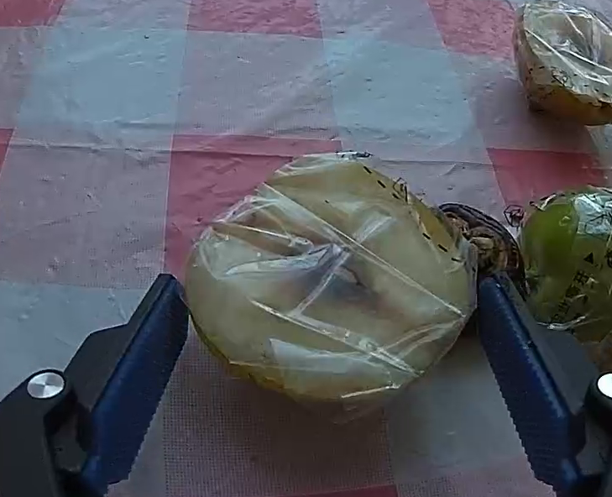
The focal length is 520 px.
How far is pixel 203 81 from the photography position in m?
0.177

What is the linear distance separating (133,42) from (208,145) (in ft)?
0.199

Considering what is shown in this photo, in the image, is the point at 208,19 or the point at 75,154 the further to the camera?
the point at 208,19

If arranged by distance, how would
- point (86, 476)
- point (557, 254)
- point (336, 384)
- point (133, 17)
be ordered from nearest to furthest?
point (86, 476)
point (336, 384)
point (557, 254)
point (133, 17)

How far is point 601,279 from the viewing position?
0.126 m

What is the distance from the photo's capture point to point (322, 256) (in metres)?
0.118

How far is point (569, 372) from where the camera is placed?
0.270 feet

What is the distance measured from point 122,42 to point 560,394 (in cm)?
18.6

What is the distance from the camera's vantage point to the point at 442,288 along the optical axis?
0.115 metres

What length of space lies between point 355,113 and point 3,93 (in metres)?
0.131

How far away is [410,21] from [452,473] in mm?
190

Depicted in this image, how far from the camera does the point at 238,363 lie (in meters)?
0.107

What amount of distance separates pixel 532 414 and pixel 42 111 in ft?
0.555

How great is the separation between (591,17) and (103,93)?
0.209 meters

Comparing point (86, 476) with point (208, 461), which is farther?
point (208, 461)

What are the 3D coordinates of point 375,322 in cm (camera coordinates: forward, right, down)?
(11.2, 1.5, 1.6)

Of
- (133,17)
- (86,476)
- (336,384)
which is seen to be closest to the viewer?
(86,476)

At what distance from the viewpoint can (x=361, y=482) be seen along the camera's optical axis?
12.2 cm

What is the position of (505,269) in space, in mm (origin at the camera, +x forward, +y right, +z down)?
(135, 55, 7)

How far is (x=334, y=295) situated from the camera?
11.4 centimetres

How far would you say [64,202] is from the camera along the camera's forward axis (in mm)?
144

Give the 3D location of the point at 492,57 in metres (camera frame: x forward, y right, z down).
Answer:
(0.216, 0.086, -0.086)

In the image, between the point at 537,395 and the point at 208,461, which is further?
the point at 208,461
